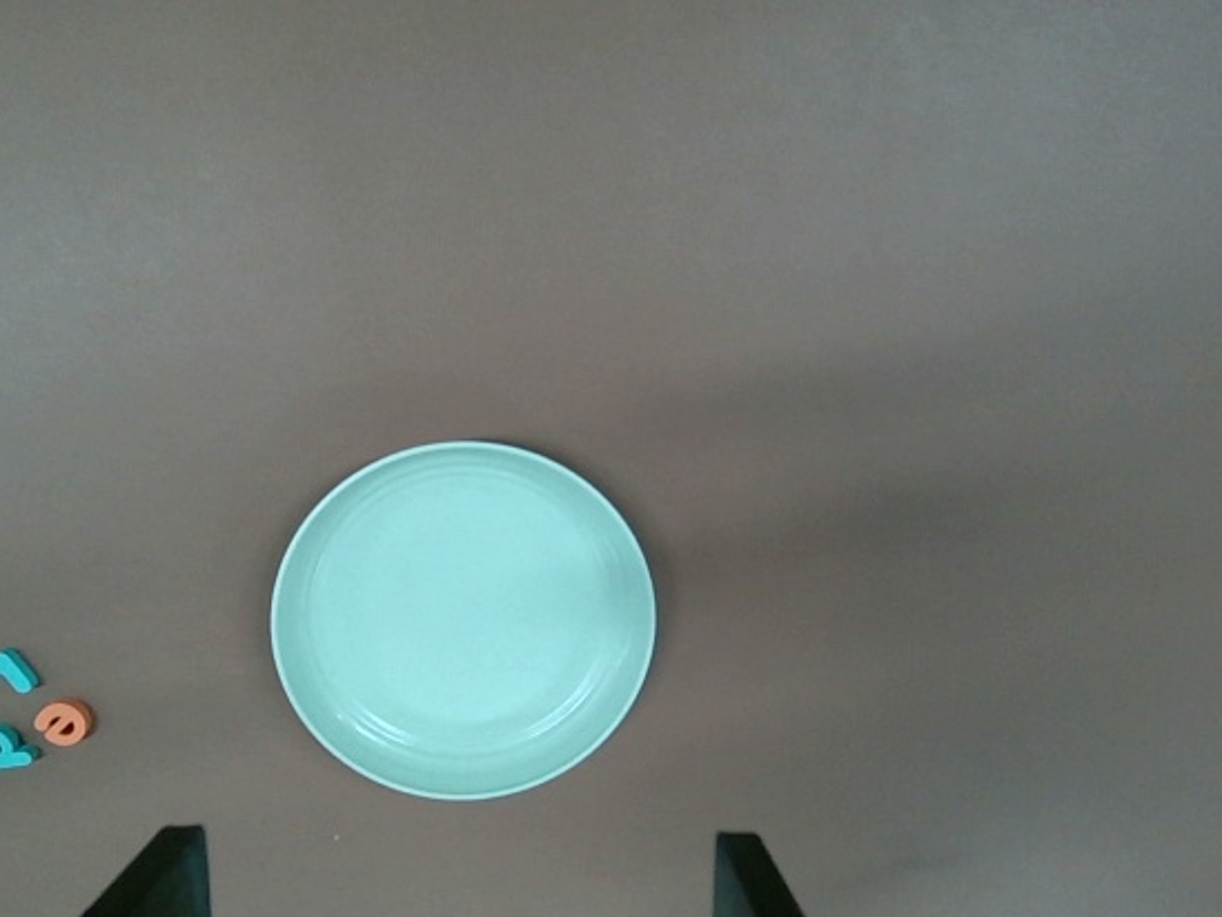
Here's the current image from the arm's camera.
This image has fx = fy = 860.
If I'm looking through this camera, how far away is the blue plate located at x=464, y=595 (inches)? 18.3 in
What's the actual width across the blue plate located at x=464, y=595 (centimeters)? 19.8 cm
